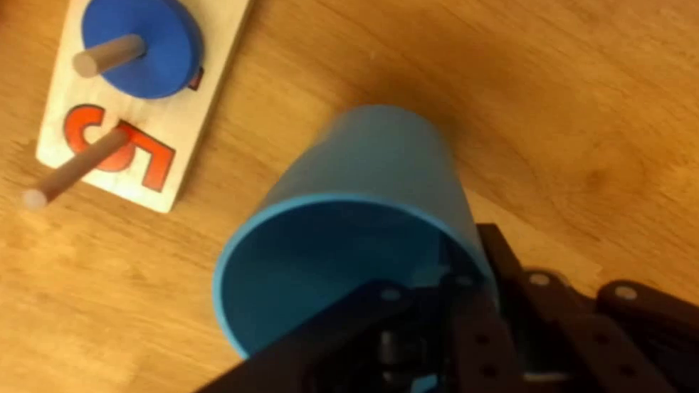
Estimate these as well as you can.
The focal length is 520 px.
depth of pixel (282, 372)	94 millimetres.
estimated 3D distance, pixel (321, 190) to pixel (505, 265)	54 millimetres.
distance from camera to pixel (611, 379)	83 millimetres.
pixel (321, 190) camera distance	123 millimetres.
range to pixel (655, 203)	217 millimetres.
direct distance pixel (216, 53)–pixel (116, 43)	36 millimetres.
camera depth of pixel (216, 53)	195 millimetres.
